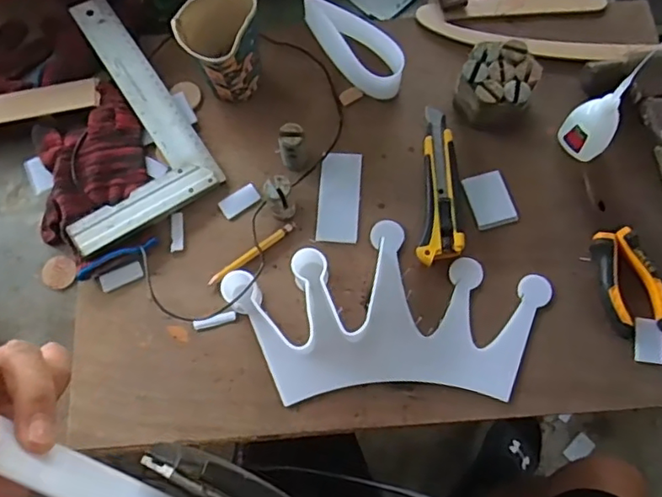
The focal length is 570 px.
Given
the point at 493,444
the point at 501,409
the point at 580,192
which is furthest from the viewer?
the point at 493,444

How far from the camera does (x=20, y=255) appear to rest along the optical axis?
57.0 centimetres

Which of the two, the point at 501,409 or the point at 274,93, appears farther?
the point at 274,93

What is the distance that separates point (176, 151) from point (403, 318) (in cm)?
27.3

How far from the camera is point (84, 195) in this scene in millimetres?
551

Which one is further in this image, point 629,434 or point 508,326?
point 629,434

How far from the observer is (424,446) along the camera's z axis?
119.2cm

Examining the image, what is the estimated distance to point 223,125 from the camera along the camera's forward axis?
58.4cm

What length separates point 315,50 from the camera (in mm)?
611

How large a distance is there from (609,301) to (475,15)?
12.85 inches

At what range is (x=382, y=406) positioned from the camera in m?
0.503

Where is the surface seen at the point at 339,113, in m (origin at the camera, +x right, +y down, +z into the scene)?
(0.008, -0.138, 0.585)

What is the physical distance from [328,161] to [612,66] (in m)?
0.292

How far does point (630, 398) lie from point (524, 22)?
39.2 centimetres

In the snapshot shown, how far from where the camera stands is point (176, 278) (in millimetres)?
535

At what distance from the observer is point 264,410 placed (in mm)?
501

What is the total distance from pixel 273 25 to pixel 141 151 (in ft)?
0.645

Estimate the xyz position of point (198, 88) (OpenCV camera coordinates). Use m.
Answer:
(-0.138, -0.166, 0.597)

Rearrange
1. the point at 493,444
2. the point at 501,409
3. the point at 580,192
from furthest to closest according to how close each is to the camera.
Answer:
the point at 493,444 > the point at 580,192 > the point at 501,409

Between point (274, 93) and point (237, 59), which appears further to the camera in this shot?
point (274, 93)

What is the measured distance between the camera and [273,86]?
23.47 inches

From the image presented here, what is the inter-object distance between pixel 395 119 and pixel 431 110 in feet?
0.128

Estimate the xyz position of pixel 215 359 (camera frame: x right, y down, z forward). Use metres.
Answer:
(-0.104, 0.100, 0.516)
